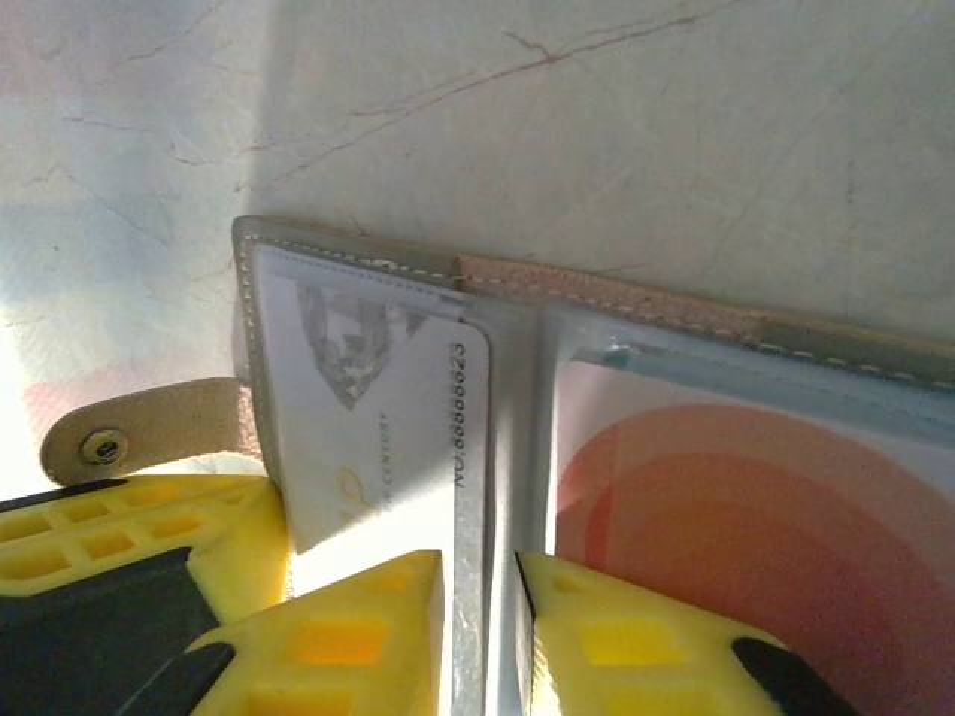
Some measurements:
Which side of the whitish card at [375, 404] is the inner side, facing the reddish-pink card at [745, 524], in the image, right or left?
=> right
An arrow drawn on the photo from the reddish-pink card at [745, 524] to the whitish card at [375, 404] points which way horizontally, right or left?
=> left
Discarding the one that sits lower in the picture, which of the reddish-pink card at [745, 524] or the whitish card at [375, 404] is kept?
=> the whitish card
